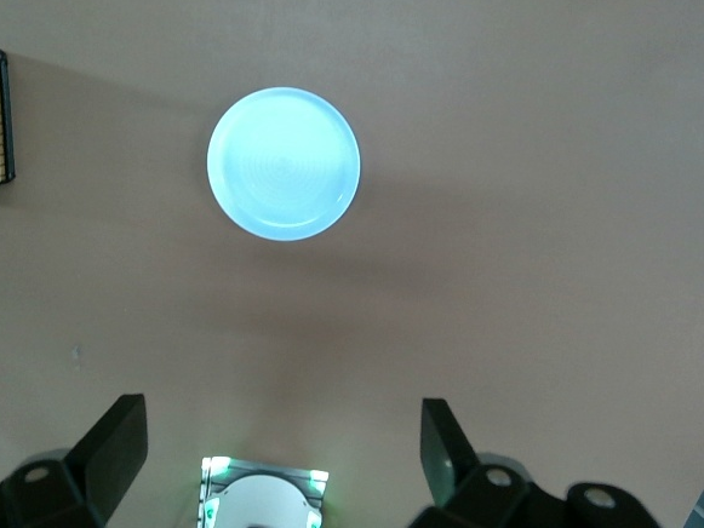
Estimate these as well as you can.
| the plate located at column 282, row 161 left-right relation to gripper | Left |
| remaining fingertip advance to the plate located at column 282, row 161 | 43 centimetres |
